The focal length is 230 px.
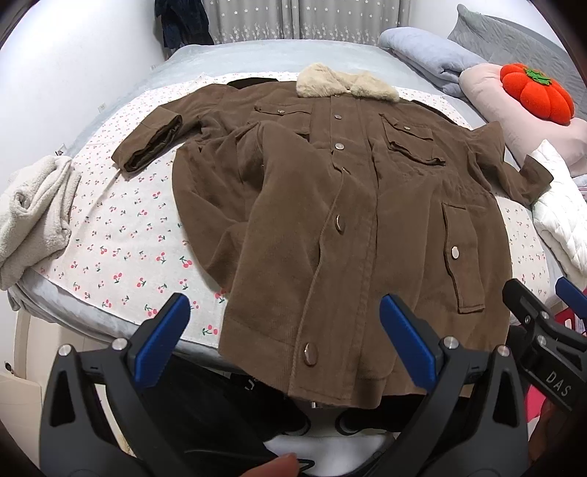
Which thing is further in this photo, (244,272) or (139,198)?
(139,198)

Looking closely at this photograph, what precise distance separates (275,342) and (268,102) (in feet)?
1.558

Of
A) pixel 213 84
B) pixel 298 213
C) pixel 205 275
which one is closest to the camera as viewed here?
pixel 298 213

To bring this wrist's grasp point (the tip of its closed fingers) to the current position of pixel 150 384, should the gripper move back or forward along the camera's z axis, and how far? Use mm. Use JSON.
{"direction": "back", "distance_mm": 73}

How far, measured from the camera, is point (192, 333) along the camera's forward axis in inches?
8.06

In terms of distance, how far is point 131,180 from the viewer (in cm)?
32.6

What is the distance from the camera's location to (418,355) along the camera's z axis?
0.066 meters

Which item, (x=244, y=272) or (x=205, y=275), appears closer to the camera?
(x=244, y=272)

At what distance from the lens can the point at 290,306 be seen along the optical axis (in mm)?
134

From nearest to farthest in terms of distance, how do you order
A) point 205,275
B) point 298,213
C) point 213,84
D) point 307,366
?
point 307,366 → point 298,213 → point 205,275 → point 213,84

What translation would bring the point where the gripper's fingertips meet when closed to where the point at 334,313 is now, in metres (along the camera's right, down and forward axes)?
(0.034, 0.022, 0.023)

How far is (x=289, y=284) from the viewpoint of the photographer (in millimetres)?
140

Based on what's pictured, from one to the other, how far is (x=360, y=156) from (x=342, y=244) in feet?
0.659

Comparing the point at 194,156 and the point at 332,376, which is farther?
the point at 194,156

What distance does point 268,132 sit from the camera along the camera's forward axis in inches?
8.35

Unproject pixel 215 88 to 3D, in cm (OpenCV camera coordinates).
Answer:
(-17.3, -34.8, 44.4)

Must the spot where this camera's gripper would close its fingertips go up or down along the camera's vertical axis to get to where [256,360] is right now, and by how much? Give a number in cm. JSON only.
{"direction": "down", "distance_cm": 4.2}

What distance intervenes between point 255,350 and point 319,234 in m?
0.093

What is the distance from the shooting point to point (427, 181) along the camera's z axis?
245 millimetres

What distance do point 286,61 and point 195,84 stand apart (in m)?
0.400

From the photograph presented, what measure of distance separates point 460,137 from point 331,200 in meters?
0.440

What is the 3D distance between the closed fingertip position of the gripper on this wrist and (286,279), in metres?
0.011

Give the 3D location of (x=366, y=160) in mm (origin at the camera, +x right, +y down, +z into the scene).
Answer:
(119, -111, 317)

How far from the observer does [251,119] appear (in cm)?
38.7

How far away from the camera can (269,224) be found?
150 mm

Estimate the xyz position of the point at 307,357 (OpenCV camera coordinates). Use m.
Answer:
(0.012, 0.074, 0.121)

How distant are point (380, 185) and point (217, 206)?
0.667 feet
